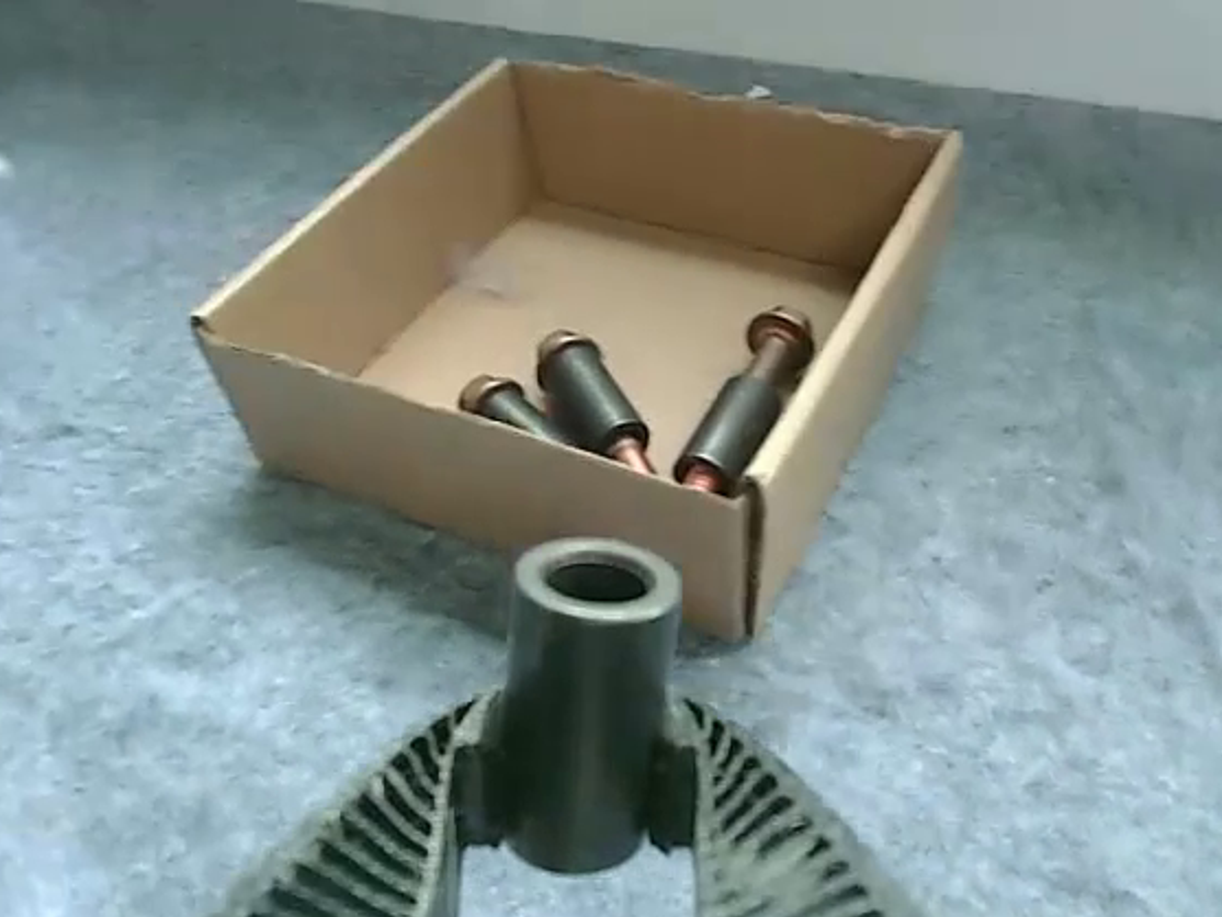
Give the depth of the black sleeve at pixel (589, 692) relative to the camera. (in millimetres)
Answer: 100 mm
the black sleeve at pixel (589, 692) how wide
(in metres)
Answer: 0.018 m
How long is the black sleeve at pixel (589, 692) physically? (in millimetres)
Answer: 37 mm
